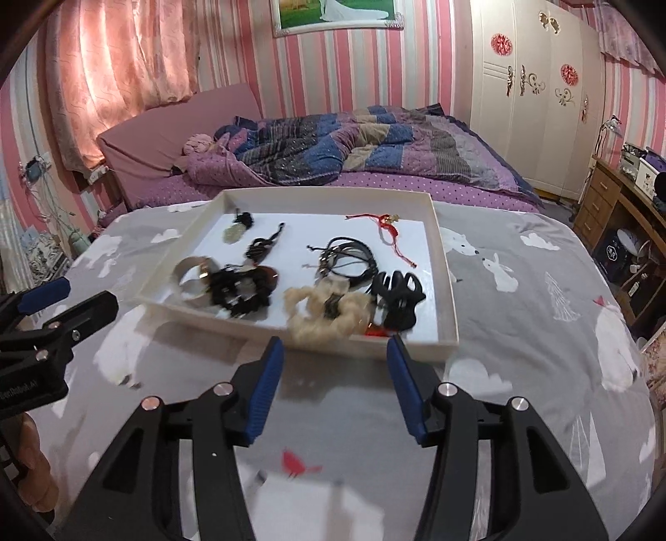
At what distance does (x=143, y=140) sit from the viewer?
3.798 ft

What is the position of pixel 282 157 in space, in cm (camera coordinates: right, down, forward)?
(-25.5, -58.2, 118.4)

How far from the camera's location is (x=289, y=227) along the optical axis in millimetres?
349

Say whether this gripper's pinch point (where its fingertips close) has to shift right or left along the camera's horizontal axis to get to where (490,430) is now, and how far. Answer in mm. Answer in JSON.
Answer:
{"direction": "right", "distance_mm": 50}

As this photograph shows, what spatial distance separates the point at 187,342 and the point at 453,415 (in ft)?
0.806

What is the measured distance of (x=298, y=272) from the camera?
0.284m

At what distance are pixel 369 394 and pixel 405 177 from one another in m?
1.002

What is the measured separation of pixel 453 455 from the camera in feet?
0.156

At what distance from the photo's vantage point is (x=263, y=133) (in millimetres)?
1564

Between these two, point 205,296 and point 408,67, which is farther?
point 408,67

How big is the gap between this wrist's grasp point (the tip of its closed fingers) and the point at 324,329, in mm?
58

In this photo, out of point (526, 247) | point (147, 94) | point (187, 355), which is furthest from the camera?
point (147, 94)

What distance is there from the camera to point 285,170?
106.3cm

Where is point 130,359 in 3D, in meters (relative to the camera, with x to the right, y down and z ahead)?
(-0.224, 0.095, 0.205)

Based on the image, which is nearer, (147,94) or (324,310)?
(324,310)

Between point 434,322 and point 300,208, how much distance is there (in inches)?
9.79

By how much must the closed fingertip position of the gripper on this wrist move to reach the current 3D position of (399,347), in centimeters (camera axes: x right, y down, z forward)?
(2.8, -0.4, -2.3)

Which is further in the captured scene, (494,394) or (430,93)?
(430,93)

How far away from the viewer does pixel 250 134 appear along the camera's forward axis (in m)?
1.544

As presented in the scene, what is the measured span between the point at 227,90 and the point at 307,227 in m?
2.557

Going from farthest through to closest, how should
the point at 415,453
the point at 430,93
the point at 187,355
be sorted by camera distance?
the point at 430,93 → the point at 187,355 → the point at 415,453

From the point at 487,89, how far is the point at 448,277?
228.2cm

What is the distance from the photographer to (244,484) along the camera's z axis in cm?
13.2

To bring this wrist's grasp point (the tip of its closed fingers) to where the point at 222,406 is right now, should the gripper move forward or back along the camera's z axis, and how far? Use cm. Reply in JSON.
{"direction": "back", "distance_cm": 6.7}

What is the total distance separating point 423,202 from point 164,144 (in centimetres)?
183.1

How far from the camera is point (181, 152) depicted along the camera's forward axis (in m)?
1.500

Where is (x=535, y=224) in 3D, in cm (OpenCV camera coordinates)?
(34.0, -8.2, 32.7)
